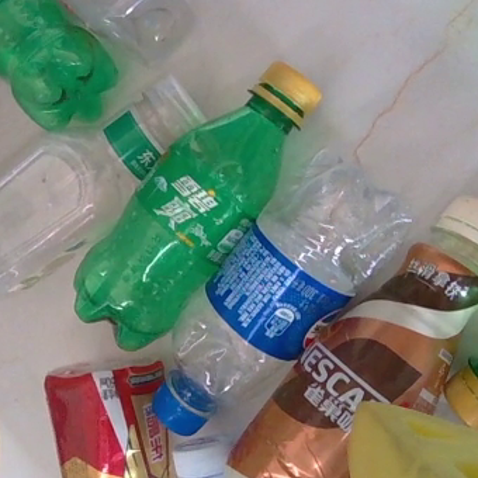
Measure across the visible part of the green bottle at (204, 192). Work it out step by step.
Physical size ≈ 15.2 cm
Edge pixels: (108, 320), (297, 72)
Size in pixels = √((297 - 108)² + (320 - 72)²) = 312 px
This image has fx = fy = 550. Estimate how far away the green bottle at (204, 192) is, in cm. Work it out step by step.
Depth = focal length · physical size / size in pixels = 550 · 15.2 / 312 = 26.8 cm
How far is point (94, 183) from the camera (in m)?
0.294
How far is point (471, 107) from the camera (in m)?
0.255
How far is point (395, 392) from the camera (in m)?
0.215
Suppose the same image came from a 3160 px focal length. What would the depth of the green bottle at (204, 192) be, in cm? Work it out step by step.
Depth = focal length · physical size / size in pixels = 3160 · 15.2 / 312 = 153.9 cm
